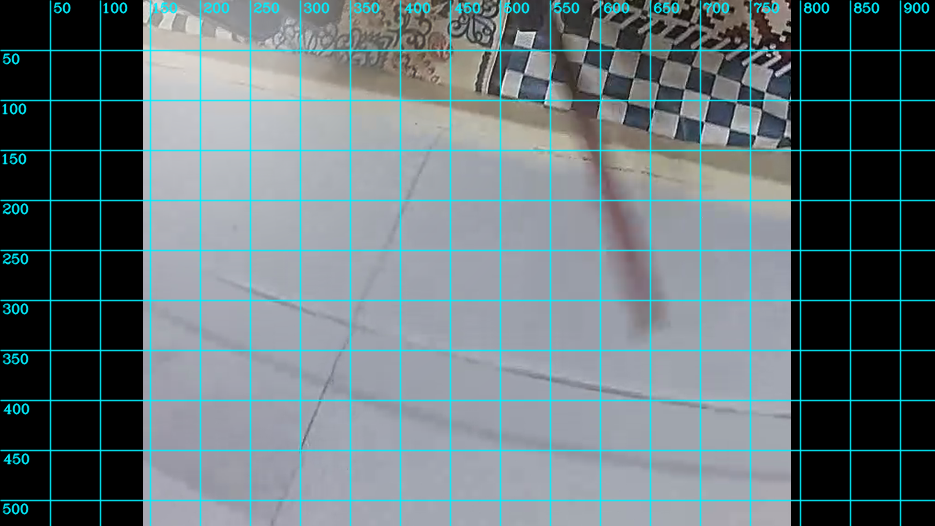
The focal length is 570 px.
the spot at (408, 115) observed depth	31 centimeters
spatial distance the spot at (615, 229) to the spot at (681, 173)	5 centimeters
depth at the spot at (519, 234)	27 centimeters
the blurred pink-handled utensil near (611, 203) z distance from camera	28 centimeters
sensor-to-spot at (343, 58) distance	31 centimeters
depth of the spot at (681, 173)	29 centimeters
